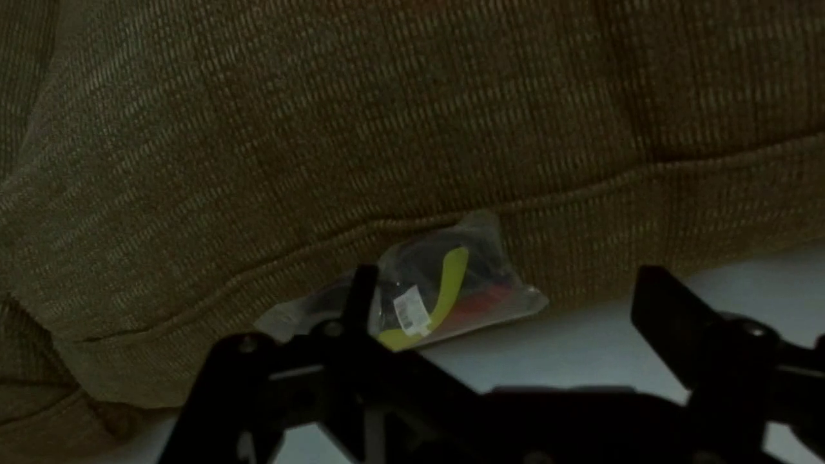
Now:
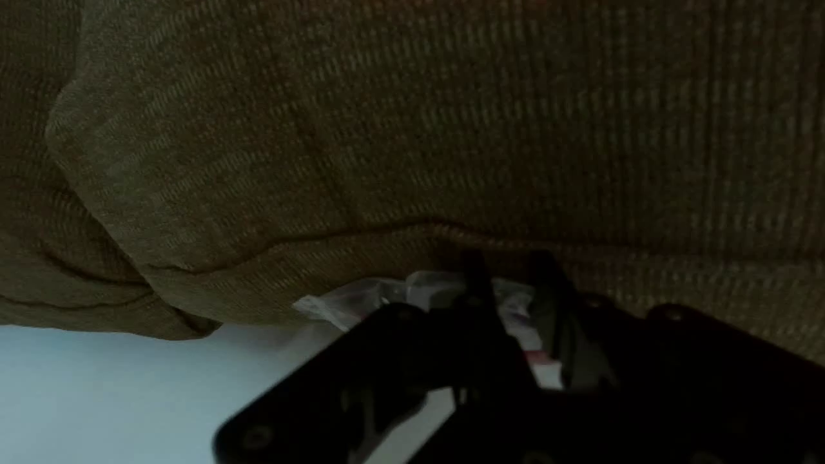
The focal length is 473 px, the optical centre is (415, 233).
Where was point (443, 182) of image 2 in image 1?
[376, 180]
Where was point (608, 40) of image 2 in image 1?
[466, 63]
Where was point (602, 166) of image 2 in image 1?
[479, 143]
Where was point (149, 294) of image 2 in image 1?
[68, 394]
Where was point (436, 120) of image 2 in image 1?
[368, 132]
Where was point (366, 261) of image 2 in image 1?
[317, 273]
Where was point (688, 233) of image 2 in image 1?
[539, 180]
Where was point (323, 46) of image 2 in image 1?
[281, 94]
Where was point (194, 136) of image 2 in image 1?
[162, 184]
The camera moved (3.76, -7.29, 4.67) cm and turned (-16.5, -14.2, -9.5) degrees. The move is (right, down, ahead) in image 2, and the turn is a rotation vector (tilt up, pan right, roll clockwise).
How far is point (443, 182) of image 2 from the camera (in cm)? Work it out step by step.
In image 1: (376, 180)
Lens distortion: small
With the camera's turn undone = (376, 180) rotated by (16.5, 14.2, 9.5) degrees = (518, 35)
Shift in y = 35 − 182 = -147 px
Pixels from centre = 35 − 233 = -198 px
Depth = (focal length × move down − pixels from centre × move ahead) ÷ shift = (473 × (-7.29) − (-198) × 4.67) ÷ (-147) = (-3448.17 − (-924.66)) ÷ (-147) = -2523.51 ÷ (-147) = 17.2 cm
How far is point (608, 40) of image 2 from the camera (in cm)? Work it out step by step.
In image 1: (466, 63)
Lens distortion: small
With the camera's turn undone = (466, 63) rotated by (16.5, 14.2, 9.5) degrees = (660, -110)
Shift in y = -110 − 40 = -150 px
Pixels from centre = -110 − 233 = -343 px
Depth = (focal length × move down − pixels from centre × move ahead) ÷ shift = (473 × (-7.29) − (-343) × 4.67) ÷ (-150) = (-3448.17 − (-1601.81)) ÷ (-150) = -1846.36 ÷ (-150) = 12.3 cm
